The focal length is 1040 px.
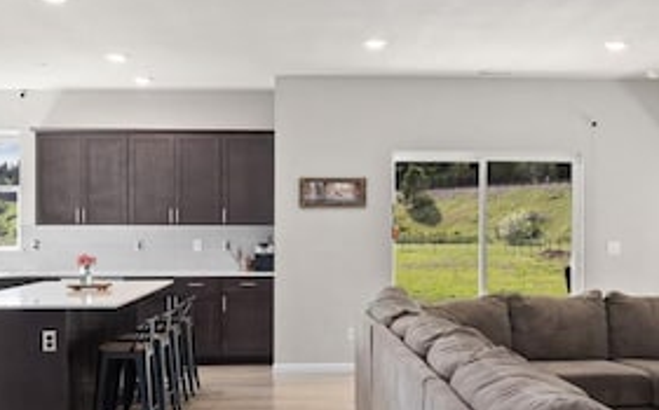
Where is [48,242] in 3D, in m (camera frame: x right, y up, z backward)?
(-2.91, -0.40, -10.86)

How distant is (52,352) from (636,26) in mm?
4518

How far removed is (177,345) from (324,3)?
2.81m

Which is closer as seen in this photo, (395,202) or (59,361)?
(59,361)

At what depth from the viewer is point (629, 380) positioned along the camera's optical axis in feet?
19.7

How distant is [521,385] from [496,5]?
13.3 ft

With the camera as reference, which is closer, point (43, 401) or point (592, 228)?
point (43, 401)

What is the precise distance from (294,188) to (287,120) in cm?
63

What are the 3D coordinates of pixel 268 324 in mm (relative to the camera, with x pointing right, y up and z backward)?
(-607, -1196, -10299)

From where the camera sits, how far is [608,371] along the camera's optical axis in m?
6.12

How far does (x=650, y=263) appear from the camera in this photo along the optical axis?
980 centimetres

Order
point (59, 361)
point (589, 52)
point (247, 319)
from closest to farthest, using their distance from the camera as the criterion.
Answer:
point (59, 361) → point (589, 52) → point (247, 319)

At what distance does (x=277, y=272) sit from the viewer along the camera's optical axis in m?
9.75

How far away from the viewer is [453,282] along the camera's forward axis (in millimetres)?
9880

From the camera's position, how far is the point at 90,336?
258 inches

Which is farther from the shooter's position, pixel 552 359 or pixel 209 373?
pixel 209 373

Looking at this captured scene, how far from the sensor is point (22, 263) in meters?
10.9

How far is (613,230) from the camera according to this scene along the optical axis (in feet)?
32.2

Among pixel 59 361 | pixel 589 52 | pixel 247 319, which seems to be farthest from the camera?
pixel 247 319

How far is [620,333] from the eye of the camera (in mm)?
6818

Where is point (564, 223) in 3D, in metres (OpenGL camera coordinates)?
(2.24, -0.18, -9.88)

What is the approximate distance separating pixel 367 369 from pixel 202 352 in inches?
171

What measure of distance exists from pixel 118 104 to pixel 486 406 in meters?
8.44
